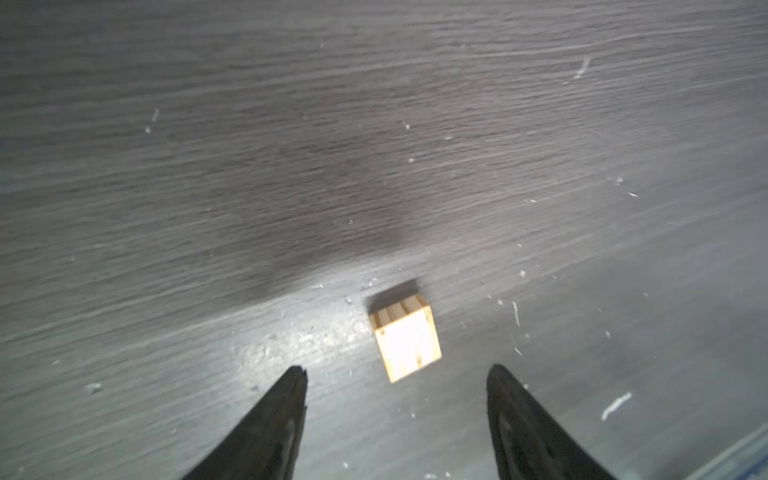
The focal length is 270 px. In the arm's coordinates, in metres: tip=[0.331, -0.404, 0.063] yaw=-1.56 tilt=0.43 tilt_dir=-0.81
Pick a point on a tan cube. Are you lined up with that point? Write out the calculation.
Tan cube: at (403, 322)
Going straight down, the gripper lands at: (361, 322)
Error right in the picture: about 0.017 m
Error up in the picture: about 0.005 m
Picture right, in the arm's axes = (cos(yaw), sin(yaw)) = (cos(-1.56), sin(-1.56)) = (0.011, -1.000)
Picture up, in the arm's axes = (-sin(yaw), cos(yaw)) = (1.000, 0.011)
Move = error right * picture right + error up * picture up = 0.017 * (0.011, -1.000) + 0.005 * (1.000, 0.011) = (0.005, -0.017) m
New position = tip + move = (0.331, -0.404) + (0.005, -0.017) = (0.336, -0.421) m
Length of the move = sqrt(0.005^2 + (-0.017)^2) = 0.018 m
Lined up (within 0.02 m)? 0.018 < 0.02, so yes
